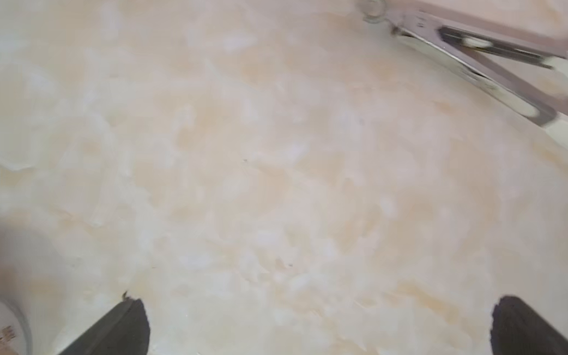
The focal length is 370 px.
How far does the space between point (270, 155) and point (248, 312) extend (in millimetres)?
97

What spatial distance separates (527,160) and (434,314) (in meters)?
0.134

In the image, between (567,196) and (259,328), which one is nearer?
(259,328)

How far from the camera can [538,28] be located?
10.92 inches

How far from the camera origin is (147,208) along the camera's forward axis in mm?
252

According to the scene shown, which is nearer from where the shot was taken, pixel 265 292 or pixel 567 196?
pixel 265 292

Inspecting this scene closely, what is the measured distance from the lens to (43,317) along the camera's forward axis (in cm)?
24.8

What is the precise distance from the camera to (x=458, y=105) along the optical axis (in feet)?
0.890

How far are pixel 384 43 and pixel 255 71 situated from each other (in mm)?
101

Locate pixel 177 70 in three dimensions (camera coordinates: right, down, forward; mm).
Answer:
(-72, -70, 251)

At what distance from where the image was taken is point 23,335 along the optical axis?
24.4 centimetres

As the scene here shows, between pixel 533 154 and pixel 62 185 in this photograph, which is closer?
pixel 62 185

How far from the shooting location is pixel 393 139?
0.875ft

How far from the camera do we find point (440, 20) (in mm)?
253

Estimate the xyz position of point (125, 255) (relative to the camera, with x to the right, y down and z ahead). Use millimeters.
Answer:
(-99, 43, 251)

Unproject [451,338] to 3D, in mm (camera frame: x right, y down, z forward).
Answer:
(121, 105, 273)

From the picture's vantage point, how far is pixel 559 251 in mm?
280

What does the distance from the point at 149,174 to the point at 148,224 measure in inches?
1.16

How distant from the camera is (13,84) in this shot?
9.57 inches

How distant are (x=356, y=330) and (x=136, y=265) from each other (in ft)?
0.495

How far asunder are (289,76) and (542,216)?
222 mm
